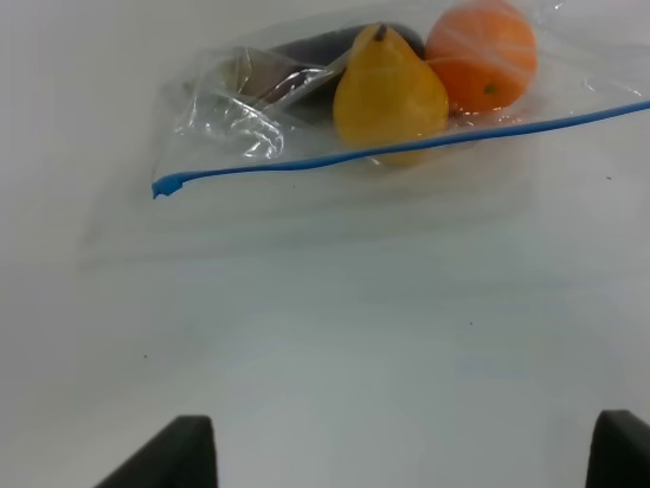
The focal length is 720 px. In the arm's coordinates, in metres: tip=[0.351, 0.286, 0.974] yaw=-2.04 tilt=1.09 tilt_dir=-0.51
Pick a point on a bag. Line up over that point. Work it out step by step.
Bag: at (391, 100)
Going straight down, the gripper lands: below the picture
Error right in the picture: about 0.013 m
Error up in the picture: about 0.316 m
Picture right, in the arm's axes = (cos(yaw), sin(yaw)) = (cos(-2.04), sin(-2.04)) = (-0.452, -0.892)
Picture up, in the arm's axes = (-sin(yaw), cos(yaw)) = (0.892, -0.452)
Move = error right * picture right + error up * picture up = 0.013 * (-0.452, -0.892) + 0.316 * (0.892, -0.452) = (0.276, -0.154) m
New position = tip + move = (0.351, 0.286) + (0.276, -0.154) = (0.627, 0.132) m
Distance to move = sqrt(0.276^2 + (-0.154)^2) = 0.316 m
Lined up to begin with (within 0.02 m)? 0.316 >= 0.02, so no
